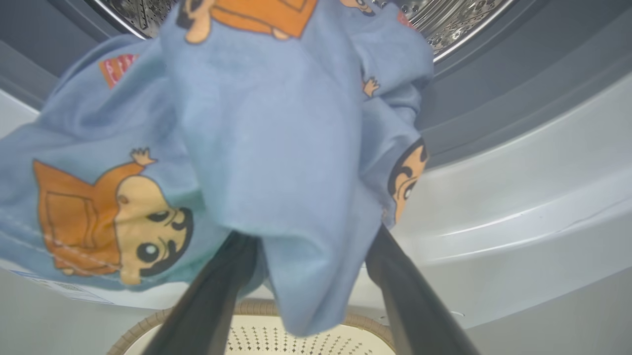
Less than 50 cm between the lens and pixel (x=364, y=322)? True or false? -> true
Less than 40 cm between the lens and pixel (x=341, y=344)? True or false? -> true
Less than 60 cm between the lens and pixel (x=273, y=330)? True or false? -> true
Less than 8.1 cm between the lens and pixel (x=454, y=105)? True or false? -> false
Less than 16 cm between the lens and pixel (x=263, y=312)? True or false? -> false
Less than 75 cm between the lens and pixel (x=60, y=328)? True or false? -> true
